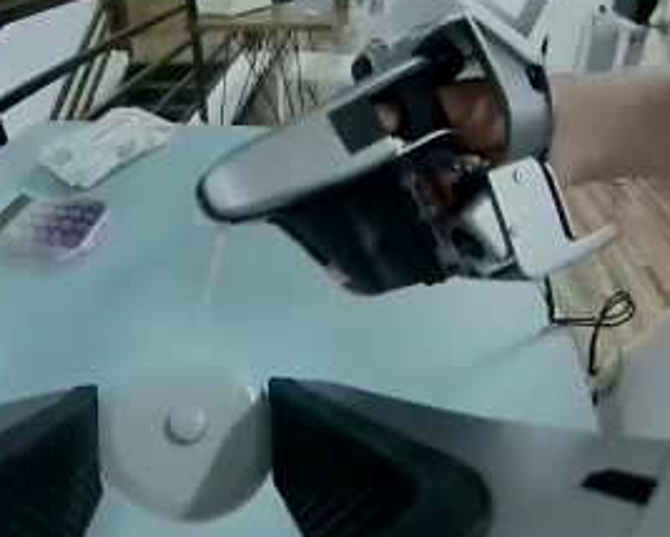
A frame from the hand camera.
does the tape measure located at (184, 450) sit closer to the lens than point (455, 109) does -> Yes
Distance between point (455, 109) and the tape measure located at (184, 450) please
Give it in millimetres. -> Somewhere around 163 millimetres.
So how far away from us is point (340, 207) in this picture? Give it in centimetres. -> The camera is 19.0 centimetres from point (340, 207).
